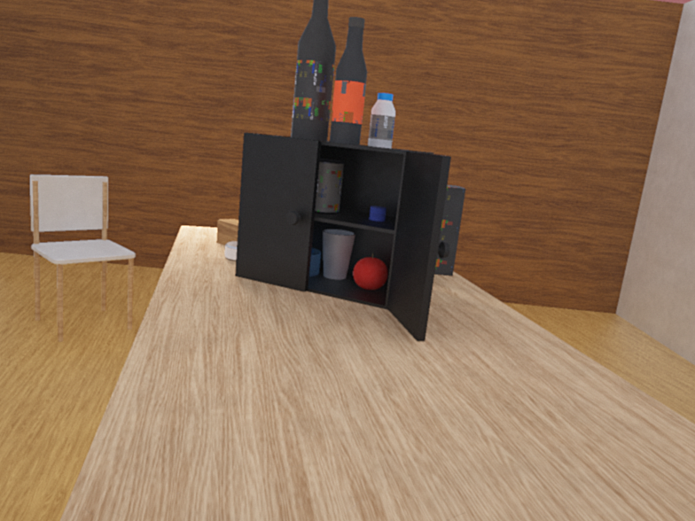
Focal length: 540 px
Question: How far away from the viewer does the bottle located at [349, 88] sit?
Answer: approx. 102.0 cm

Question: How far does the camera sit from the can located at [329, 186]?
Answer: approx. 111.3 cm

Question: From where the camera is, is the spot at pixel [385, 480] the more distant one compared to the spot at pixel [258, 251]? (yes/no)
Answer: no

Question: Camera-to-cup located at [337, 252] range?
Answer: approx. 118.1 cm

Question: Depth estimate for the spot at pixel [225, 291], please.
Answer: approx. 104.9 cm

